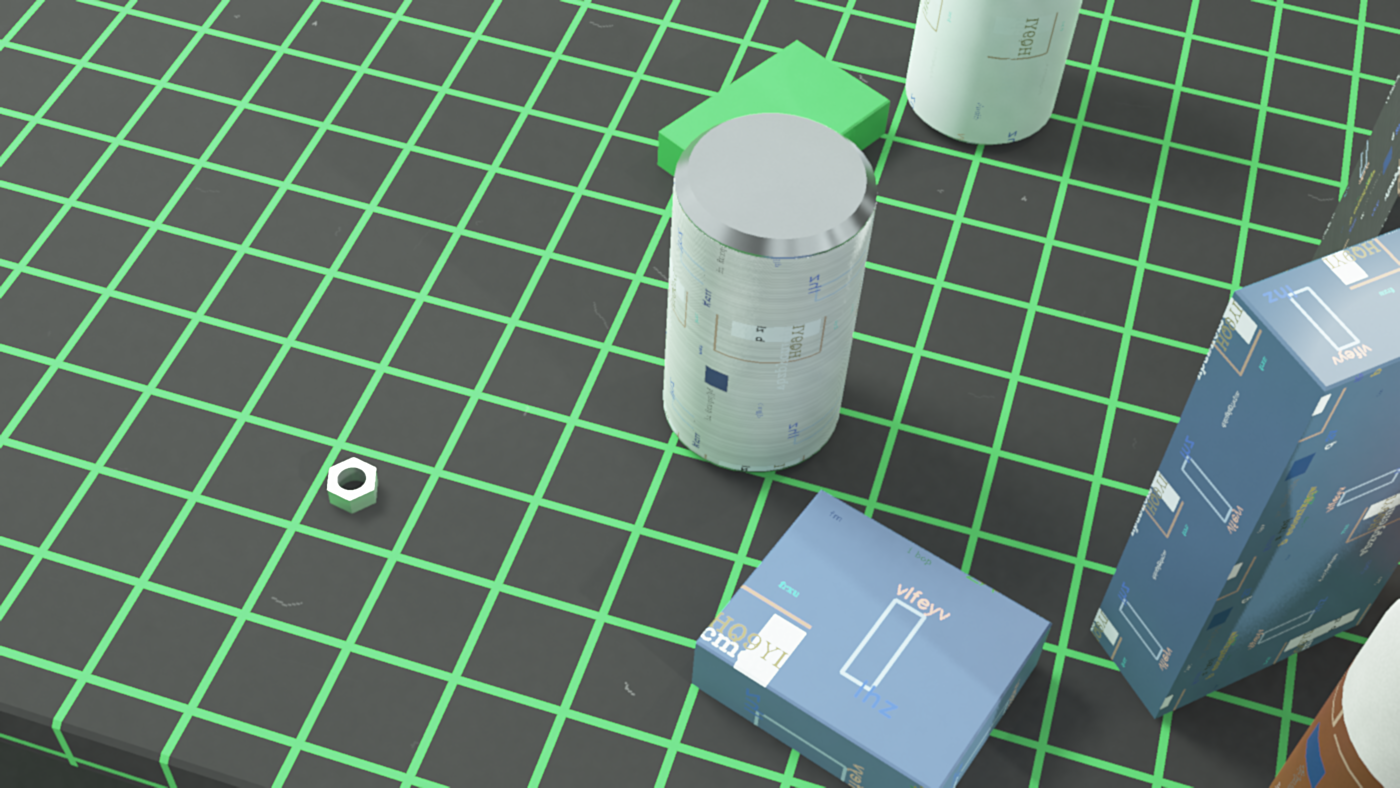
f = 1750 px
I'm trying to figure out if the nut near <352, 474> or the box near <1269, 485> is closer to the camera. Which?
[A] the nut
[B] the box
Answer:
[B] the box
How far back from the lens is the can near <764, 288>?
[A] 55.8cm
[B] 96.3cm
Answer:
[A] 55.8cm
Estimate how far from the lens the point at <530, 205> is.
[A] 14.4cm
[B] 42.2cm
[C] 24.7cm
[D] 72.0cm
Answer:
[D] 72.0cm
